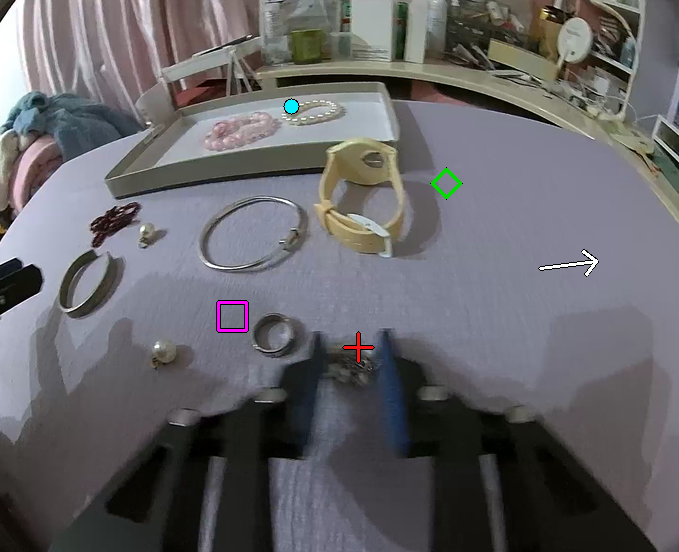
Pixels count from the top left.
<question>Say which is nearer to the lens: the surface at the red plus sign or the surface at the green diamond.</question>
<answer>The surface at the red plus sign</answer>
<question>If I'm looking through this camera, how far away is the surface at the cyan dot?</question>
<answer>About 32.3 cm</answer>
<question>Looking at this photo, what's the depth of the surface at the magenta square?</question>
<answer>About 14.3 cm</answer>
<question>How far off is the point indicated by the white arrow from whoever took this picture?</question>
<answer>About 14.8 cm</answer>
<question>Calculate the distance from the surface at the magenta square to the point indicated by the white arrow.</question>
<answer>About 24.5 cm</answer>
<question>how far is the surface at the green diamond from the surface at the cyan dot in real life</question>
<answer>About 23.8 cm</answer>
